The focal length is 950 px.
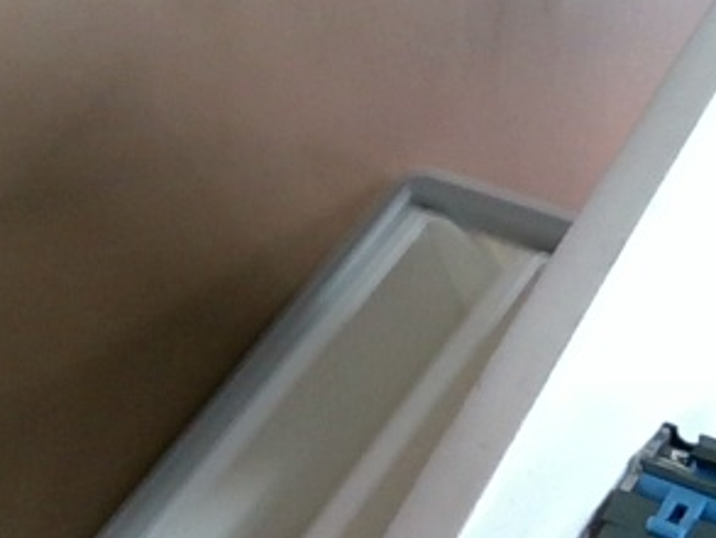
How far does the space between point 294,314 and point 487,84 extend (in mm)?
165

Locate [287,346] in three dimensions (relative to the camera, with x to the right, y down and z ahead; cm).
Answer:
(-3.1, 3.4, 41.9)

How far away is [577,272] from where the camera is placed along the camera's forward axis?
6.78 inches

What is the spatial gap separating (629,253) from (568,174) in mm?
425

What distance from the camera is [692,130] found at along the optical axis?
0.18 meters

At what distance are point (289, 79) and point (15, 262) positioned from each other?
0.13 meters

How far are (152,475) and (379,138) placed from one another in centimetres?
18.4

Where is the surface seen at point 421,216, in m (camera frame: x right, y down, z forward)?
(0.030, -0.024, 0.446)

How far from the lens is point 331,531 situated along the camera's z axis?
35.6 centimetres

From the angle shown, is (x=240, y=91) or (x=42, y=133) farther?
(x=240, y=91)

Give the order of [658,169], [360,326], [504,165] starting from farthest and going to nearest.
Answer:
1. [504,165]
2. [360,326]
3. [658,169]

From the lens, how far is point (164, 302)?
15.12 inches

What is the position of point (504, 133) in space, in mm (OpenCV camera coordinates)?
(80, -74, 520)

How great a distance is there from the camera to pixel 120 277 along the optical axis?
0.36 metres

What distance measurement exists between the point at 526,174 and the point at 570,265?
1.257 feet

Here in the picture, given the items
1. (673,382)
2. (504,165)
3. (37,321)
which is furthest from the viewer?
(504,165)

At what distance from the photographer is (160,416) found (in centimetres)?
40.2

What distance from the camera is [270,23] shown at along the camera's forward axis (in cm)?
37.8

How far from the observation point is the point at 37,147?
1.059 feet

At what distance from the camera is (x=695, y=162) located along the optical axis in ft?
0.61

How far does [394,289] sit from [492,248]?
1.92 inches
